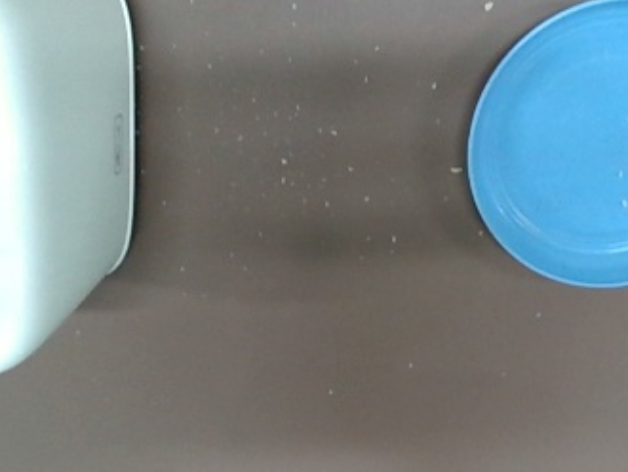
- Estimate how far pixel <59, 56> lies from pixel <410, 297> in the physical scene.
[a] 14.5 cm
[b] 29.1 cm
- [b]
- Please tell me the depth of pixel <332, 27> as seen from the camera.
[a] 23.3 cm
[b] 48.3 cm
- [b]
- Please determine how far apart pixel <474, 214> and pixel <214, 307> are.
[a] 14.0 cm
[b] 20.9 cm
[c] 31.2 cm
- [b]
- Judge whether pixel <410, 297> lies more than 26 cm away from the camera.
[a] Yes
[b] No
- [a]
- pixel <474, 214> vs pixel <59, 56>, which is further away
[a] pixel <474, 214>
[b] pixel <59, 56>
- [a]
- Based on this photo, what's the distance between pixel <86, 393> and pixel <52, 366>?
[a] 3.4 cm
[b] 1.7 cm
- [a]
